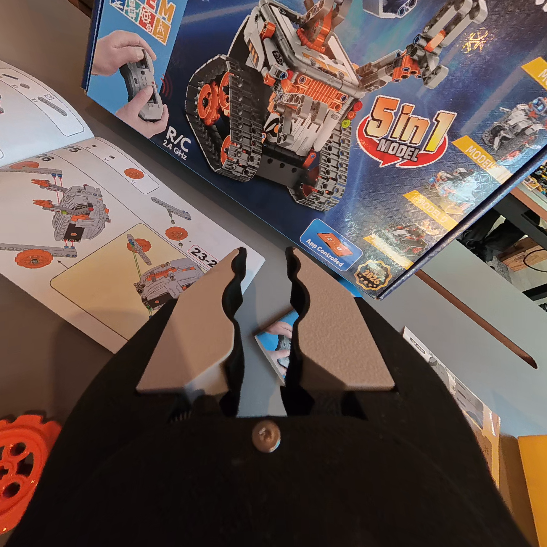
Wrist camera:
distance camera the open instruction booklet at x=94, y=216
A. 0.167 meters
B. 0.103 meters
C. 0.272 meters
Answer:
A.
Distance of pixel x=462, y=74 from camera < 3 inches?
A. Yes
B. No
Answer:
B.
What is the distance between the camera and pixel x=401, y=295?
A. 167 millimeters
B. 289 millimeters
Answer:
B.
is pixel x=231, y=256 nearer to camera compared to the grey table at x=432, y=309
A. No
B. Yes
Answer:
B.
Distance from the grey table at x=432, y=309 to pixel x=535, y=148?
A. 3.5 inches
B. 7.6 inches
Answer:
B.
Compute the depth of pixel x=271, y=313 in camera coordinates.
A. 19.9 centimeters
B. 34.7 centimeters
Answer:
A.
